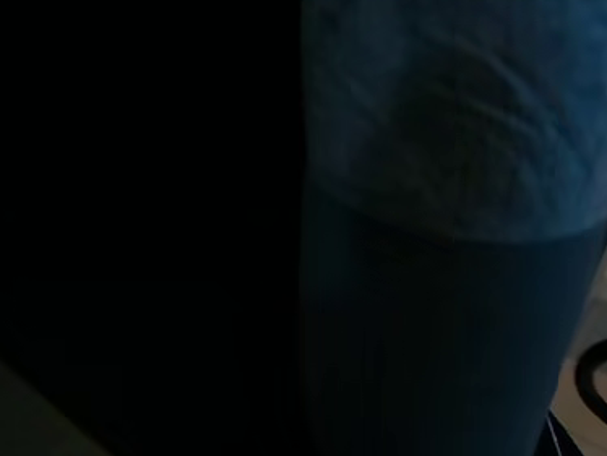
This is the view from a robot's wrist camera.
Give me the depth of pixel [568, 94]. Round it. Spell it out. five centimetres
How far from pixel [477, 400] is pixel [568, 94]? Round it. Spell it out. three centimetres
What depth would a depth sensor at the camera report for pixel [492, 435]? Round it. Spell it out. six centimetres
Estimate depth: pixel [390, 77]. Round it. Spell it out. six centimetres
